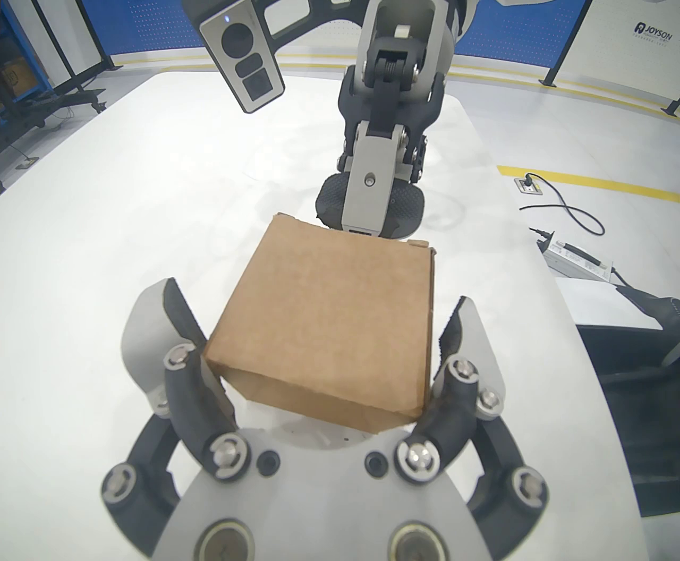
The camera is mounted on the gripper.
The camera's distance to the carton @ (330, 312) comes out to 98 millimetres.
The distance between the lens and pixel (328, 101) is 411 millimetres.
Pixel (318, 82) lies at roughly 462 millimetres from the camera.
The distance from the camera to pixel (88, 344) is 169 millimetres.
